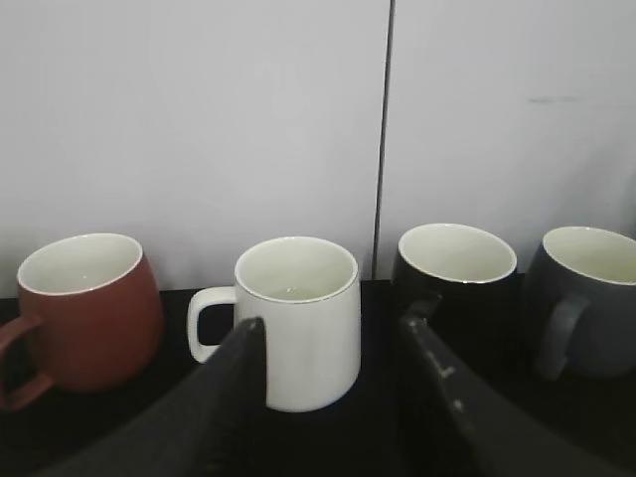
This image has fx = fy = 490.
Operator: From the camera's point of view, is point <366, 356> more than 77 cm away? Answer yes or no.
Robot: No
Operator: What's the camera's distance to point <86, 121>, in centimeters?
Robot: 38.0 cm
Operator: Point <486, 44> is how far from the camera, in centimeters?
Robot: 38.0 cm
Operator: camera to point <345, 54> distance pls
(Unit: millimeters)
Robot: 374 mm
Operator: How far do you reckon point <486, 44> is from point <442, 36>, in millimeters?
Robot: 36 mm
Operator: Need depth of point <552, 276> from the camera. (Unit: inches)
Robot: 13.4 in
